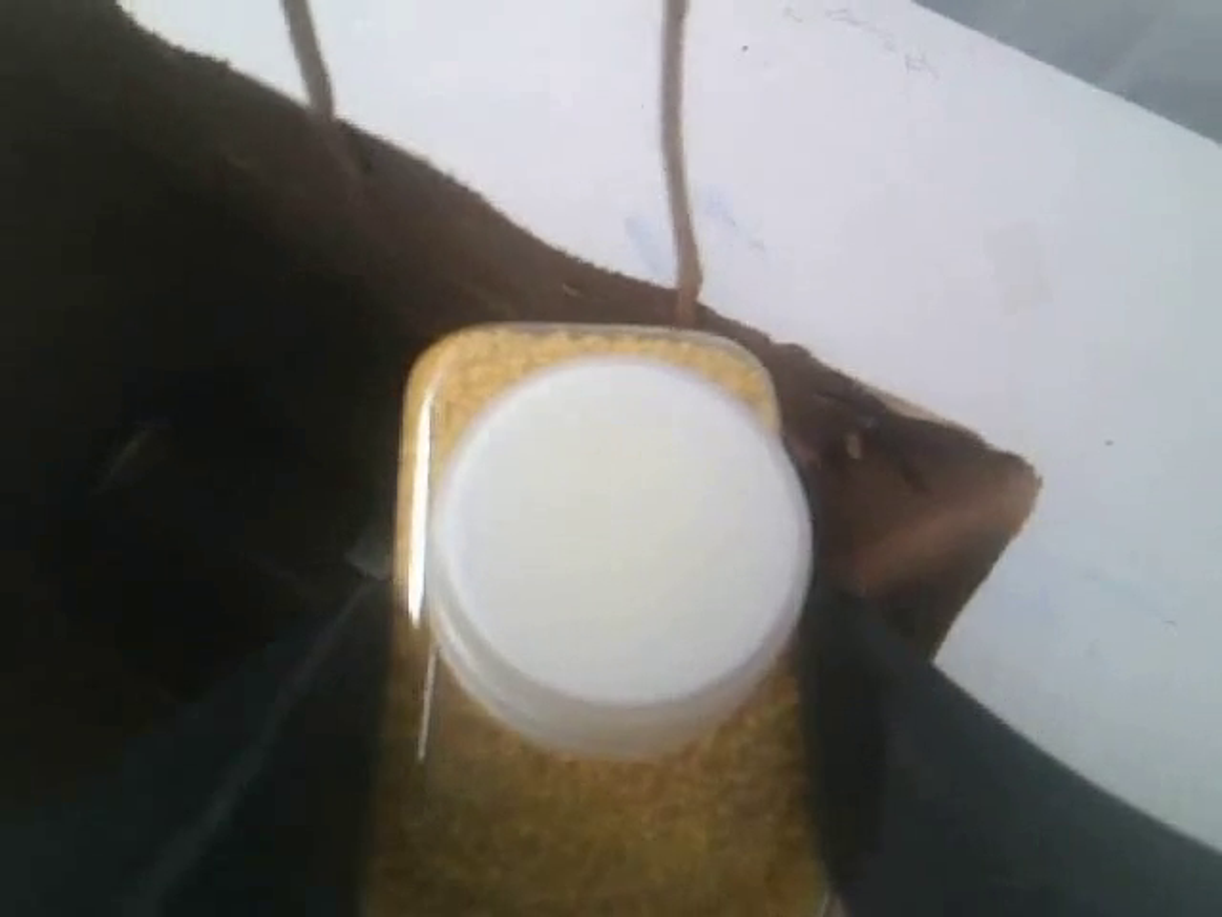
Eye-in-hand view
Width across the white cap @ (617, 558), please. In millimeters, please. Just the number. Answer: 43
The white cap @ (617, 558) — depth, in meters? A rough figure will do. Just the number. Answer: 0.11
